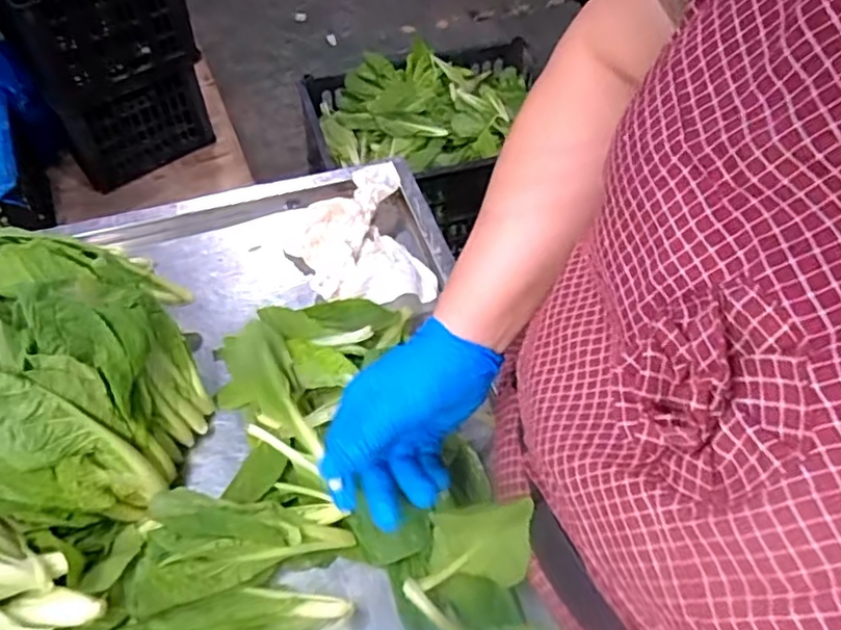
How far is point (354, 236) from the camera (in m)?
0.630
